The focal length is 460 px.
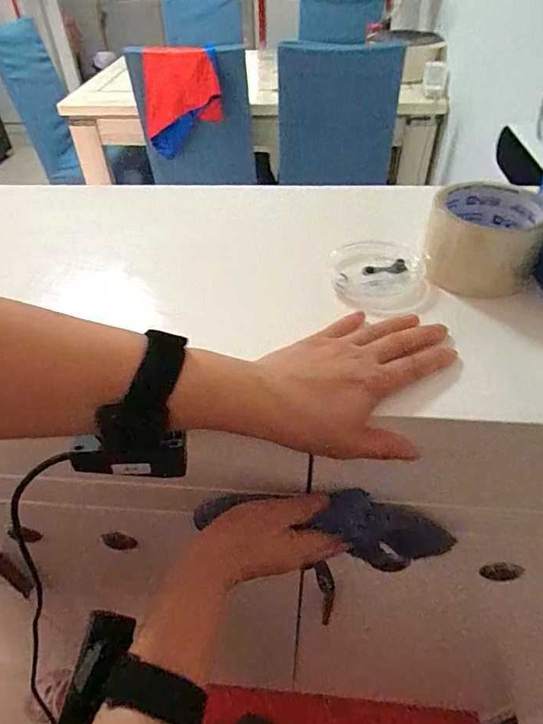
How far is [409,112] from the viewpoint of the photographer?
1.405 metres

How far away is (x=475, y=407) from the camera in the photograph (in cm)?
30.5

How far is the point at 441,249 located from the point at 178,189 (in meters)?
0.312

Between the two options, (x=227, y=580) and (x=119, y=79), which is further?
(x=119, y=79)

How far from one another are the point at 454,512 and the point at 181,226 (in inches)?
17.26

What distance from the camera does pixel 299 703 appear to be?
1056mm

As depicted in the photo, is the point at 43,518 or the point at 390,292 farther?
the point at 43,518

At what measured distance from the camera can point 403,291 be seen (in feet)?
1.262

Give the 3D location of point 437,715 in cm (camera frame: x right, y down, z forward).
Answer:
(34.3, 73.4, 98.2)

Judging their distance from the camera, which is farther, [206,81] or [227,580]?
[206,81]

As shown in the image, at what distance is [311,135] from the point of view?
1.456 metres

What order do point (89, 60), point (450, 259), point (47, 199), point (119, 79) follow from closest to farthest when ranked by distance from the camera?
point (450, 259), point (47, 199), point (119, 79), point (89, 60)

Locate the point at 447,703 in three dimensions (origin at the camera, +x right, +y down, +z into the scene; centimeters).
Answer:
(32.7, 63.4, 88.0)

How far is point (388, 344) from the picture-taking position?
32.2 cm

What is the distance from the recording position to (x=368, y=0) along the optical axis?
5.364ft

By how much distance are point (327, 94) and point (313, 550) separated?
1.345 meters

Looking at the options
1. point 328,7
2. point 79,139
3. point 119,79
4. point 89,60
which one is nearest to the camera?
point 119,79

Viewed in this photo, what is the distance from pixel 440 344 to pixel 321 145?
1.342 metres

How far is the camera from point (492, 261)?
1.215 feet

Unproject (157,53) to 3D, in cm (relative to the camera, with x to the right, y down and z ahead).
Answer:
(-27.9, -75.7, 111.6)

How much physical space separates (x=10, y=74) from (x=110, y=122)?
0.368 metres

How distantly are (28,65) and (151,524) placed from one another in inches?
61.43

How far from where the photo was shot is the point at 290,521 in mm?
348
